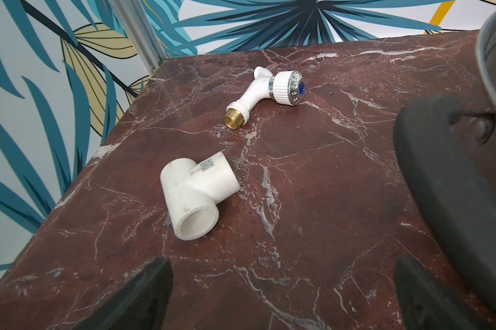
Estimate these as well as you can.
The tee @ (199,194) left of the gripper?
Yep.
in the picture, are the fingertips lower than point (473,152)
Yep.
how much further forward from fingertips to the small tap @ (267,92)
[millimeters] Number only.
216
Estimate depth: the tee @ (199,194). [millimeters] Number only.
185
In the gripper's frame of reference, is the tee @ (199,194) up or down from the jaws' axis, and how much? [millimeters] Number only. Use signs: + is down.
36
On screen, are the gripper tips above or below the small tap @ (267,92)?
Below.
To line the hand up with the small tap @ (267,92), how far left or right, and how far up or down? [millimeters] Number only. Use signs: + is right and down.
[-19, -1]
